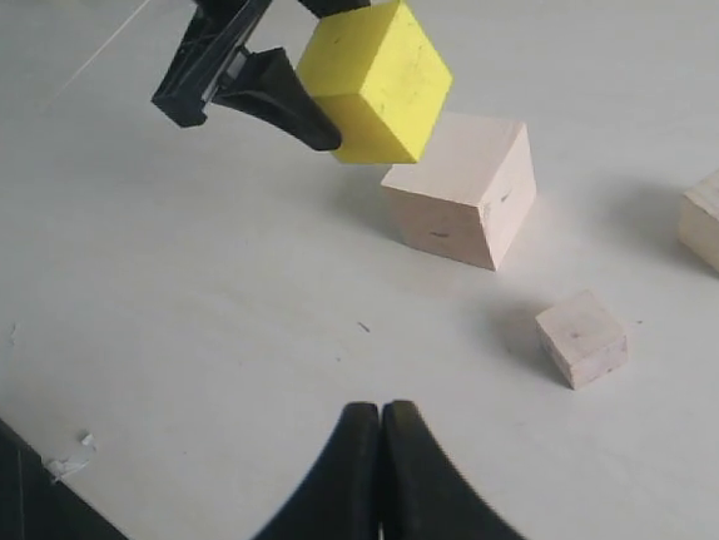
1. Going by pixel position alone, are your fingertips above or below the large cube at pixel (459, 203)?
below
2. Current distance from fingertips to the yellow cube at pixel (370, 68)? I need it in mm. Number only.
240
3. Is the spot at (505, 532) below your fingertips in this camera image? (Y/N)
Y
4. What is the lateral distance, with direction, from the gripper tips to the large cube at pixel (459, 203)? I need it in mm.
right by 61
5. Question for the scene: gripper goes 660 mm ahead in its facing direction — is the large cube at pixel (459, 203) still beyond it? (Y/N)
N
